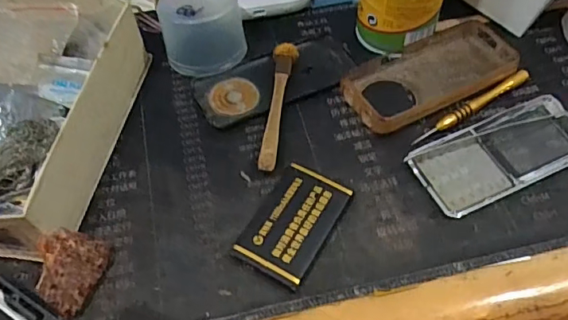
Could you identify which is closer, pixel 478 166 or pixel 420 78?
pixel 478 166

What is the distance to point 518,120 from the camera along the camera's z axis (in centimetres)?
37.9

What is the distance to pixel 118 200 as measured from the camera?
0.354 meters

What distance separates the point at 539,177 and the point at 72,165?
0.308 meters

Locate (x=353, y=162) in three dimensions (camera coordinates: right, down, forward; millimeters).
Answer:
(49, 2, 366)

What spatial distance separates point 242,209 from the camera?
0.347m

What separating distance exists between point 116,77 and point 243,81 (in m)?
0.095

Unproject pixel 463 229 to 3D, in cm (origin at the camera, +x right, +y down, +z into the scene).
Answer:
(11.6, 4.5, 33.6)

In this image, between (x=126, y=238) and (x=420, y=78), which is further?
(x=420, y=78)

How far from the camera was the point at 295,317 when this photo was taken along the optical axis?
0.305 m

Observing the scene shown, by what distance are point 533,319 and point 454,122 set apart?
0.142 metres

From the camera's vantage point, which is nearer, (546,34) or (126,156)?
(126,156)

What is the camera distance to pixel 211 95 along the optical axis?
400 mm

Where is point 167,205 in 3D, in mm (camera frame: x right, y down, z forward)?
(-79, 31, 351)

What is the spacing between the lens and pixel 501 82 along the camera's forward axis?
393mm

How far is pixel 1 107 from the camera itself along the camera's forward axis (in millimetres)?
339

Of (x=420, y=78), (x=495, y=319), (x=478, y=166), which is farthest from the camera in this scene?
(x=420, y=78)

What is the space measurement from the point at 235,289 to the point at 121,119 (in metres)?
0.160

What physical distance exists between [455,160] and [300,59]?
14.4cm

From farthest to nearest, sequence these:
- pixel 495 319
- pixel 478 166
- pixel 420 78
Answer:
pixel 420 78 → pixel 478 166 → pixel 495 319

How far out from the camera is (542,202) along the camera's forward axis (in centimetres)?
34.8

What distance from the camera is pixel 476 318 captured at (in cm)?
30.8

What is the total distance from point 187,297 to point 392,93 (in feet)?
0.701
